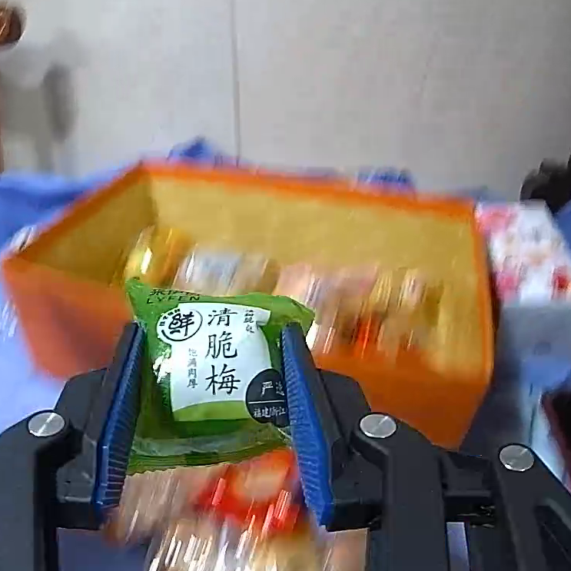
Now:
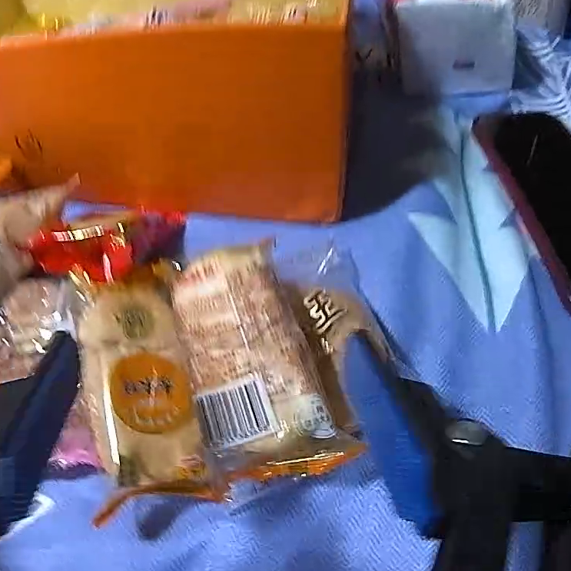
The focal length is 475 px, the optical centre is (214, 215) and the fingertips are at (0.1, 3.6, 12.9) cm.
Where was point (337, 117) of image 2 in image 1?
[459, 431]
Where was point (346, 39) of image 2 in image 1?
[483, 389]
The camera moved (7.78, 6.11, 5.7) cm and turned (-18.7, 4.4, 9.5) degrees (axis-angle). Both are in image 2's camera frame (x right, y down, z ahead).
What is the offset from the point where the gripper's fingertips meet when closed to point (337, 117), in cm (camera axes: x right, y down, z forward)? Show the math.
In image 1: (459, 431)
Lens distortion: too large to triangulate
Depth ≈ 19.5 cm
Right of the camera ≈ 5.3 cm
Down from the camera ≈ -4.2 cm
From the fingertips = (right, down, depth) - fingertips = (5.3, -4.2, 19.5) - (0.1, 3.6, 12.9) = (5.2, -7.8, 6.6) cm
Would the fingertips close on that exact spot? no
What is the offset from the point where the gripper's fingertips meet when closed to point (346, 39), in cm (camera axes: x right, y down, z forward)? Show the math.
In image 1: (483, 389)
Lens distortion: too large to triangulate
Depth ≈ 16.8 cm
Right of the camera ≈ 5.0 cm
Down from the camera ≈ -6.7 cm
From the fingertips = (right, down, depth) - fingertips = (5.0, -6.7, 16.8) - (0.1, 3.6, 12.9) = (4.9, -10.3, 3.9) cm
Would the fingertips close on that exact spot? no
